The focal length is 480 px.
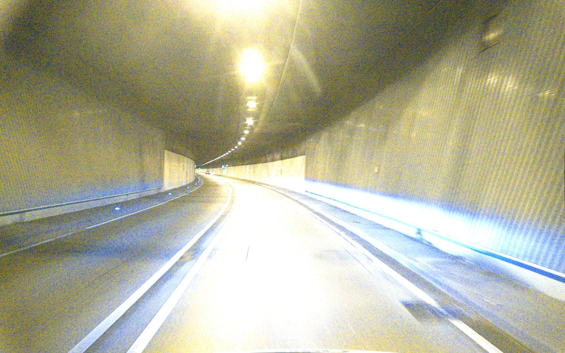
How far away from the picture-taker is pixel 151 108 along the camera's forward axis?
86.1ft

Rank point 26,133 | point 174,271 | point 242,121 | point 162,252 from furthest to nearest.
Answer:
1. point 242,121
2. point 26,133
3. point 162,252
4. point 174,271

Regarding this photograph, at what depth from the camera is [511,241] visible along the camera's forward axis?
6.57m

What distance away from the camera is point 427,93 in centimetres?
1029

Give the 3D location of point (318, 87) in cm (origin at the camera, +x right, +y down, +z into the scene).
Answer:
(128, -329, 1908)

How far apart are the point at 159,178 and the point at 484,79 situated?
2444 cm

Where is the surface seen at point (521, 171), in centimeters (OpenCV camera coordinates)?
(316, -3, 640)

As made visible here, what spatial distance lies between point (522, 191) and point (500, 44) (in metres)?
2.21

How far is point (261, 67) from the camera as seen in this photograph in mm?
15510

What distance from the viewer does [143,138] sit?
80.0 feet

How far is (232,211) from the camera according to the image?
19081 mm

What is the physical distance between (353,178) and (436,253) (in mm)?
9383

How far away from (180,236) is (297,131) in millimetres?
26714

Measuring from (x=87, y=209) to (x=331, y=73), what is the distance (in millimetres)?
9511

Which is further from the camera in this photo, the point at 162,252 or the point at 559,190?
the point at 162,252

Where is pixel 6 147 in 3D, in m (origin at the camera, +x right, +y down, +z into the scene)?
(-6.45, -0.58, 10.91)

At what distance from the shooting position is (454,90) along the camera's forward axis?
8710 mm

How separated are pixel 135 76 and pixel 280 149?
108 feet

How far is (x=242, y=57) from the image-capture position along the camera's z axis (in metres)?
14.7

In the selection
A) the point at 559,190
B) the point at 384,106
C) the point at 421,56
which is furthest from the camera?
the point at 384,106

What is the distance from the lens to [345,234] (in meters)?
12.2

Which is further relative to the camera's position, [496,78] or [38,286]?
[496,78]

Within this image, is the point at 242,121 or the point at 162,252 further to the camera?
the point at 242,121
